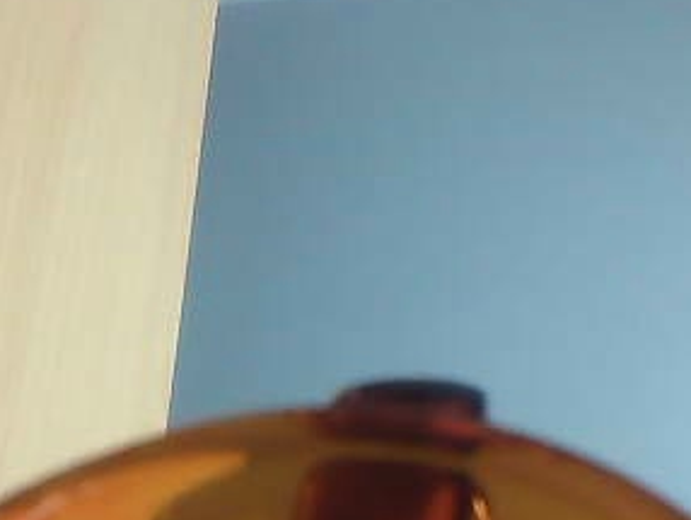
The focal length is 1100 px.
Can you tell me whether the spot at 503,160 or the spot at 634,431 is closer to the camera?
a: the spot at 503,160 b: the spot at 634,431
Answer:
b
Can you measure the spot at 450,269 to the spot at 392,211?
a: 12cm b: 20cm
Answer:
b
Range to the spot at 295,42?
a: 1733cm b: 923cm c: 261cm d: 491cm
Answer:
c
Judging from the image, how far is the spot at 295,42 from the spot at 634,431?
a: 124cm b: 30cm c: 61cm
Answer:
a
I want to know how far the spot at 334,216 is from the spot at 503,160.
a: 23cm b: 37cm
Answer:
b
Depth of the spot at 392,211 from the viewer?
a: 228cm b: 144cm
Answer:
a
